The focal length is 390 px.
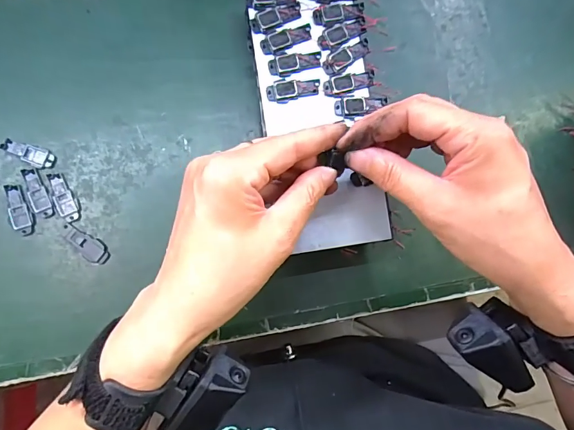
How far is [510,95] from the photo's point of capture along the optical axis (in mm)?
352

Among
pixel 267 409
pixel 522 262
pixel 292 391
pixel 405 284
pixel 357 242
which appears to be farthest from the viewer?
pixel 405 284

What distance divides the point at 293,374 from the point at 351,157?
0.158m

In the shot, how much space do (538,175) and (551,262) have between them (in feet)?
0.603

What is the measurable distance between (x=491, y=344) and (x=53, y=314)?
0.995ft

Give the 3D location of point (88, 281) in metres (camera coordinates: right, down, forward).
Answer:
(-0.152, 0.051, 0.302)

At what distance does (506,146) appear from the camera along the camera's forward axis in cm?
19.4

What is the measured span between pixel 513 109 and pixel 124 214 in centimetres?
34.4

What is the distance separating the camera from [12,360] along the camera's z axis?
293 millimetres

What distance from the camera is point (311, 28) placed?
29.6 centimetres

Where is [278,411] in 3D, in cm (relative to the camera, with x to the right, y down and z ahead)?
(-0.5, 11.2, 22.5)

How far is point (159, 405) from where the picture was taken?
0.783 feet

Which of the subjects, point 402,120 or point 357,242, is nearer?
point 402,120

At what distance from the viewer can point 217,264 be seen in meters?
0.195

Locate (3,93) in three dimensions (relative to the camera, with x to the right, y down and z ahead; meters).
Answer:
(-0.222, -0.095, 0.310)

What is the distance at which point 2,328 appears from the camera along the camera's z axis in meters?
0.295

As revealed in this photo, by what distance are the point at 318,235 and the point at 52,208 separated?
205 millimetres

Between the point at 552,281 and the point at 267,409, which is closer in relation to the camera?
the point at 552,281

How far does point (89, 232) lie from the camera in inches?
12.03

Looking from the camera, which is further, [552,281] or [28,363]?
[28,363]

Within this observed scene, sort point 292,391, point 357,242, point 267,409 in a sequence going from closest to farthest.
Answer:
point 267,409 → point 292,391 → point 357,242

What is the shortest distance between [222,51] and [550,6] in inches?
11.90

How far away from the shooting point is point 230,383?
9.33 inches
